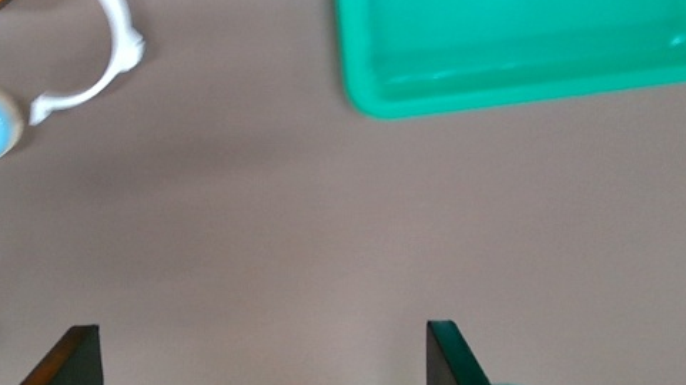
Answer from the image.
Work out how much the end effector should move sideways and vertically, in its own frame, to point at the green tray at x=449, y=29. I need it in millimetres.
140 right, 111 up
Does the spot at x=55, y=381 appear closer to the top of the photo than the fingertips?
no
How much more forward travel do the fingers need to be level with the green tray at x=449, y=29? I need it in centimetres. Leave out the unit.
31.3
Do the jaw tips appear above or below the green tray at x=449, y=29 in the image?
below
